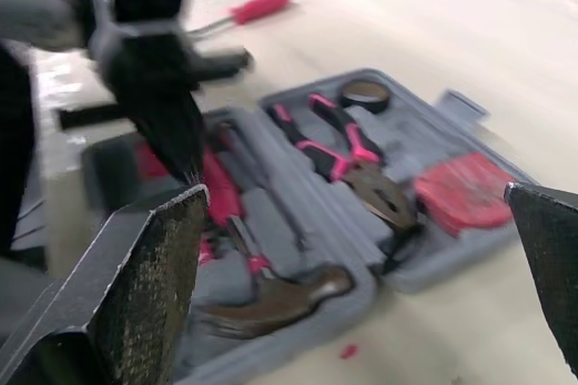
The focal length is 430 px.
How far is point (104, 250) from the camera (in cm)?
6.5
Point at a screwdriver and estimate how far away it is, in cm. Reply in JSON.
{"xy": [274, 0], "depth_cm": 52.4}
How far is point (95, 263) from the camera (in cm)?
6.3
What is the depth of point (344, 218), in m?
0.25
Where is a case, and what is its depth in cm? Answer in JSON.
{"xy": [306, 221], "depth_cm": 25.1}
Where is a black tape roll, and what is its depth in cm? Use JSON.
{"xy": [371, 94], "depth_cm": 34.6}
